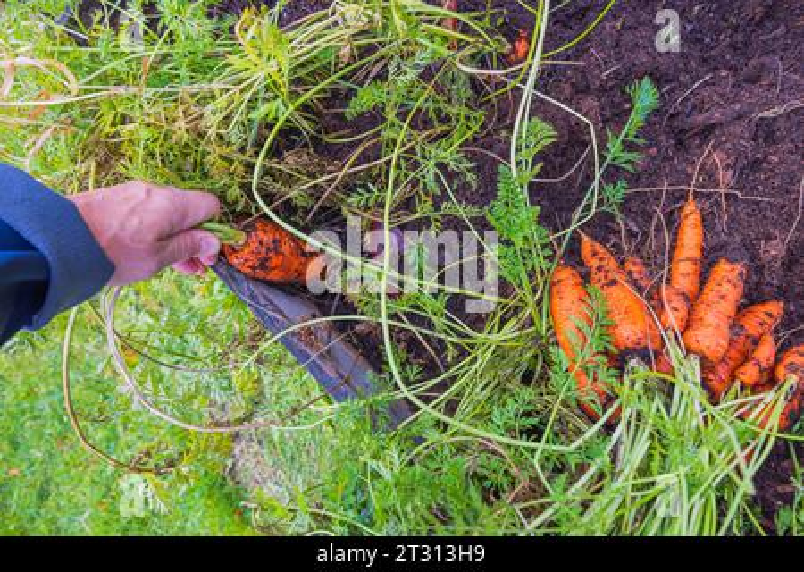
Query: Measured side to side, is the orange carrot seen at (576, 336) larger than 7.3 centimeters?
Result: No.
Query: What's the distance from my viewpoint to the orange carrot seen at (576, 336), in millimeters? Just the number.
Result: 955
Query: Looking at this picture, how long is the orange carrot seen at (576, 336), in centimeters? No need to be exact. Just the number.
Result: 14
